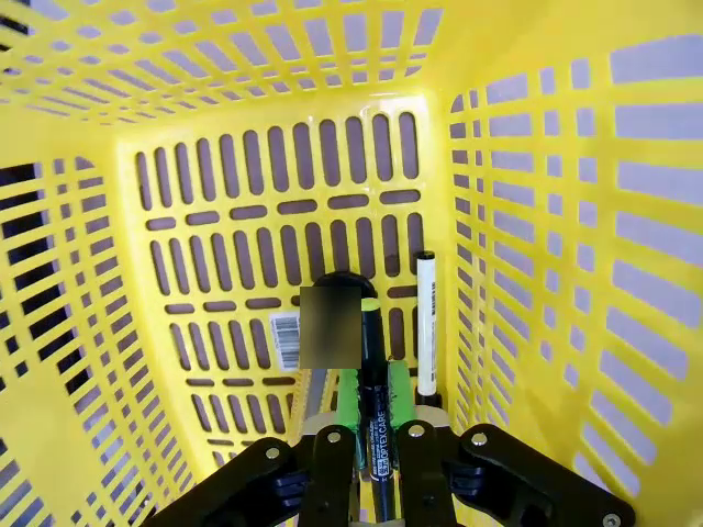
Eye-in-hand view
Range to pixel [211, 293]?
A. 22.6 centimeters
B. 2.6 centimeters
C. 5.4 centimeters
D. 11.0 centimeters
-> A. 22.6 centimeters
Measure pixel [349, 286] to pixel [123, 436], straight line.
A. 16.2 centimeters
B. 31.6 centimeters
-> A. 16.2 centimeters
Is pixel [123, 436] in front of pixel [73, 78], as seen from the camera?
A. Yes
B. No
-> B. No
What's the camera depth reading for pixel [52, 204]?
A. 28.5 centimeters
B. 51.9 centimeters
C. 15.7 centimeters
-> C. 15.7 centimeters
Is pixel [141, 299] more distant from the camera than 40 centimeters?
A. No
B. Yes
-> A. No
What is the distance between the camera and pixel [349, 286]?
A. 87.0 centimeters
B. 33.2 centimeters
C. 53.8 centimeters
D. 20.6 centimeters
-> D. 20.6 centimeters
